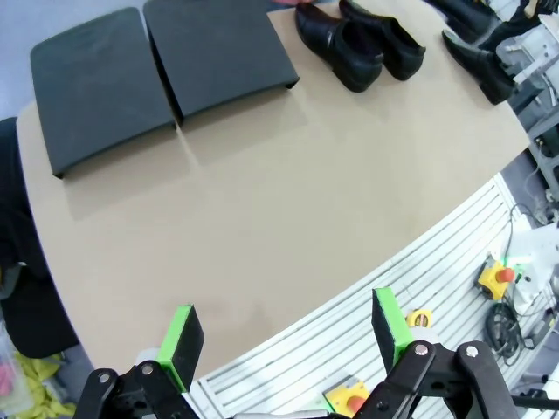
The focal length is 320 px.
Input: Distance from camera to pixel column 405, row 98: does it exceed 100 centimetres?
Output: No.
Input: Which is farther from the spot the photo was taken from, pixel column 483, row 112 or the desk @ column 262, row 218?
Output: Pixel column 483, row 112.
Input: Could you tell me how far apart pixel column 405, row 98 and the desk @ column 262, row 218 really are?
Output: 43.6 centimetres.
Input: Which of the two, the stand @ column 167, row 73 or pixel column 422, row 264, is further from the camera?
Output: Pixel column 422, row 264.
